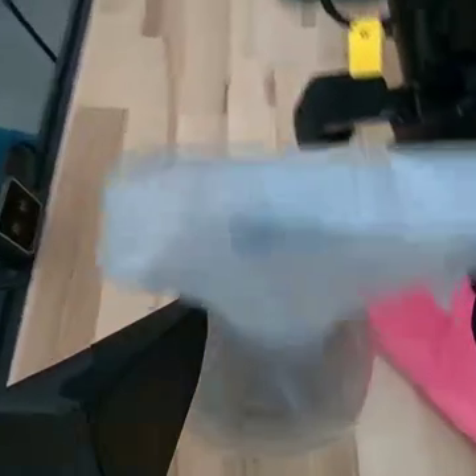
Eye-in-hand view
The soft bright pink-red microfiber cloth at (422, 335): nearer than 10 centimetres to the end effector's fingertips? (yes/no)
No.
